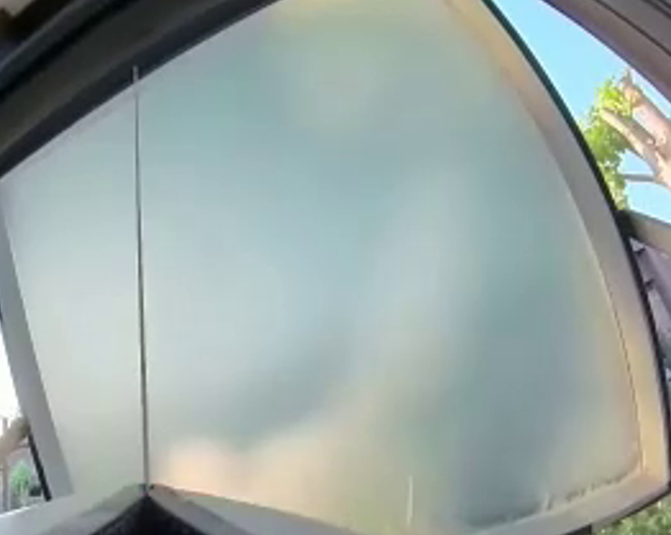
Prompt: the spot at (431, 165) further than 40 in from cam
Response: no

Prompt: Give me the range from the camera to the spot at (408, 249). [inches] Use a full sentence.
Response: The spot at (408, 249) has a depth from the camera of 18.6 in.

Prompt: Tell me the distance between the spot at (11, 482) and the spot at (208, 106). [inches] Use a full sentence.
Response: The distance separating the spot at (11, 482) and the spot at (208, 106) is roughly 23.9 in.

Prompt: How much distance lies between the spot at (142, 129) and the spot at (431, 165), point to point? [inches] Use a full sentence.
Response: The segment joining the spot at (142, 129) and the spot at (431, 165) has a length of 15.2 in.

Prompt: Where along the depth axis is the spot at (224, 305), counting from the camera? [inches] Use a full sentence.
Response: From the look of it, the spot at (224, 305) is 18.3 in from the camera.

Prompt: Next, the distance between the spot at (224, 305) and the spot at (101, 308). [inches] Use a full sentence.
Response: The distance from the spot at (224, 305) to the spot at (101, 308) is 7.2 in.

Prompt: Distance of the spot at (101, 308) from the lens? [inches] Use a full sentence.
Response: From the lens, the spot at (101, 308) is about 18.3 in away.

